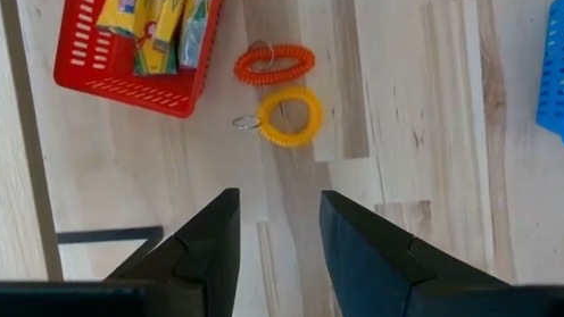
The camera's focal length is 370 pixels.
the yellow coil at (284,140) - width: 2 inches
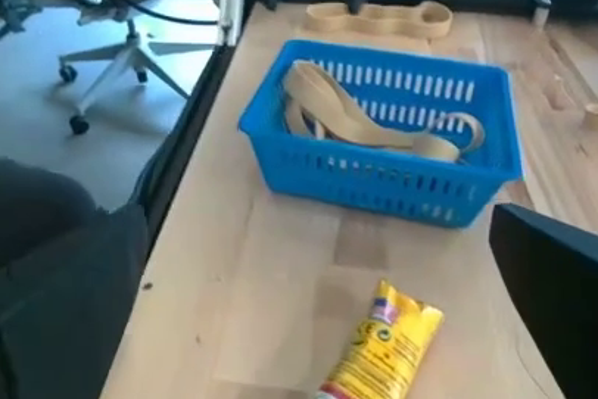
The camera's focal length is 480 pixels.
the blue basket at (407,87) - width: 6 inches
